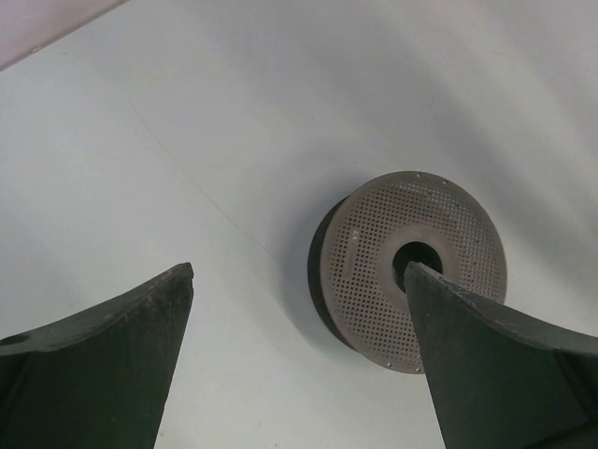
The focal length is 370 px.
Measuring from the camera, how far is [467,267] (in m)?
0.37

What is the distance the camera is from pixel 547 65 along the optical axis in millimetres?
511

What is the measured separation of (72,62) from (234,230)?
25.5cm

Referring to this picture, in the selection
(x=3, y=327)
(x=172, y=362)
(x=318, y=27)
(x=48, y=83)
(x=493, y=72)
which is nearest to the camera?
(x=172, y=362)

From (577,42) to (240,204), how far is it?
1.779 feet

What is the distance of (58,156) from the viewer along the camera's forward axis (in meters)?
0.38

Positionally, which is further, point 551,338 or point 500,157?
point 500,157

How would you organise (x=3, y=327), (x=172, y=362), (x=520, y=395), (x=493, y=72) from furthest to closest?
(x=493, y=72) > (x=3, y=327) > (x=172, y=362) > (x=520, y=395)

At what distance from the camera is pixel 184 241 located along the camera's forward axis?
38.9 centimetres

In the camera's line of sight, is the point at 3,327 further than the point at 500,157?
No

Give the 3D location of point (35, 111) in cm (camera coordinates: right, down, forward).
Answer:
(-28.1, -12.1, 38.0)

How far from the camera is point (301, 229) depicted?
0.41m

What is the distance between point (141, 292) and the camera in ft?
0.36

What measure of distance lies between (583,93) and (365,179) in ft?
1.18

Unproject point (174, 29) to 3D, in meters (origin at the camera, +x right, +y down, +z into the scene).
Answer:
(-0.149, -0.229, 0.420)

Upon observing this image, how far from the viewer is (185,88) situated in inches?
16.24

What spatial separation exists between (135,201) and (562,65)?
0.60 m

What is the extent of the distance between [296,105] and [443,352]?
1.230 feet

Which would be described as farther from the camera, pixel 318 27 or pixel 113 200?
pixel 318 27

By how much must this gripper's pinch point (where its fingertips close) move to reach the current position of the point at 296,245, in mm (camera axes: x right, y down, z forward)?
(-4, 3, 261)

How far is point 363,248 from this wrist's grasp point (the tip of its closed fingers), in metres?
0.21

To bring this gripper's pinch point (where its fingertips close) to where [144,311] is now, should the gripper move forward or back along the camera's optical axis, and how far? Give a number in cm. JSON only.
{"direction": "back", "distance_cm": 4.5}

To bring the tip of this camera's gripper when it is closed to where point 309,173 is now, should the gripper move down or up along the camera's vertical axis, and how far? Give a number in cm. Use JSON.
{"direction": "up", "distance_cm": 8.0}

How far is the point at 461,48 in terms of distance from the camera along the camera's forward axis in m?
0.49

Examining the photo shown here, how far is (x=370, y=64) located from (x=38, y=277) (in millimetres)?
443

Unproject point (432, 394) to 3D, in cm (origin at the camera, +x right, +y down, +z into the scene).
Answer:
(4.3, 5.5, 12.1)

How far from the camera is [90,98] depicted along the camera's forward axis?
1.286 feet
